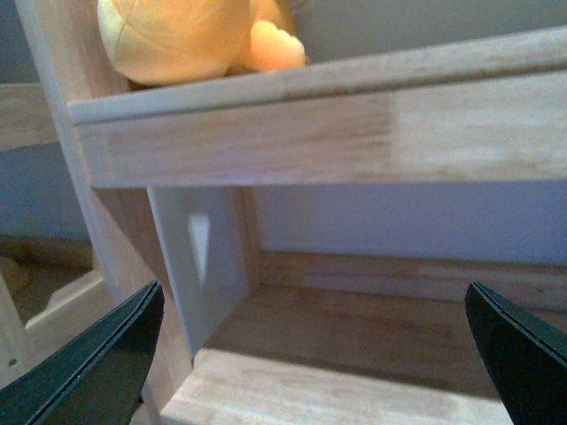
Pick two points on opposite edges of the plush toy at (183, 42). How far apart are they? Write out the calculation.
Physical span ≈ 16.5 cm
Edges: (104, 42), (300, 42)
Span in pixels = 300 - 104 = 196 px
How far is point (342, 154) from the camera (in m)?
0.208
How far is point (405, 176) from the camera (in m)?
0.200
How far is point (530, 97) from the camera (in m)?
0.168
